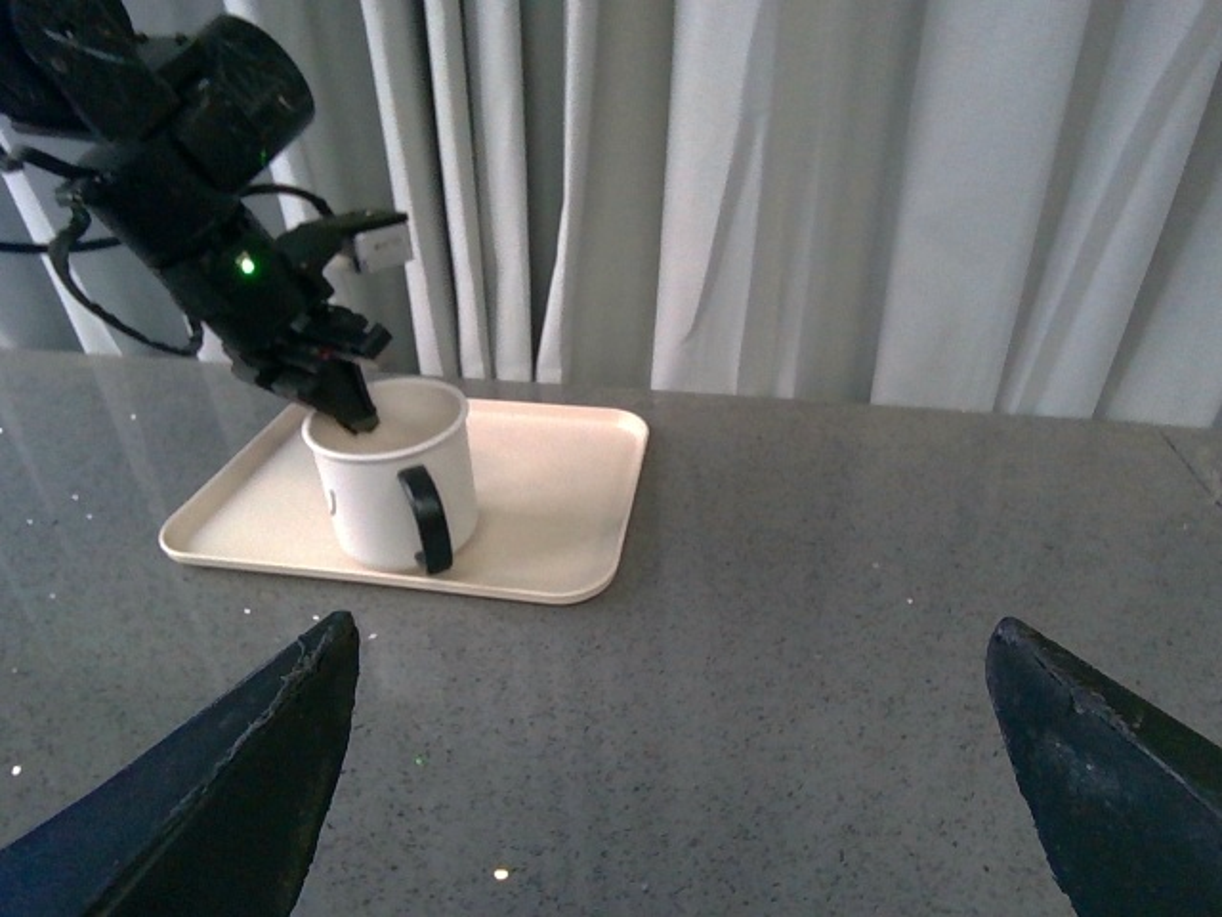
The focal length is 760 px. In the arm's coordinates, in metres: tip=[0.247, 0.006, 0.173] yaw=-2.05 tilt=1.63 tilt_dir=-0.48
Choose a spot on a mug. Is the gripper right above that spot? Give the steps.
Mug: at (396, 482)
Going straight down, the gripper lands: below the picture
Gap right in the picture: about -0.132 m
Gap up in the picture: about 0.294 m
Picture right, in the arm's axes = (cos(yaw), sin(yaw)) = (cos(-2.05), sin(-2.05)) = (-0.461, -0.887)
Picture up, in the arm's axes = (-sin(yaw), cos(yaw)) = (0.887, -0.461)
Move = gap right * picture right + gap up * picture up = -0.132 * (-0.461, -0.887) + 0.294 * (0.887, -0.461) = (0.322, -0.018) m
New position = tip + move = (0.247, 0.006) + (0.322, -0.018) = (0.569, -0.012) m
Length of the move = sqrt(0.322^2 + (-0.018)^2) = 0.323 m
Lined up (within 0.02 m)? 0.323 >= 0.02, so no
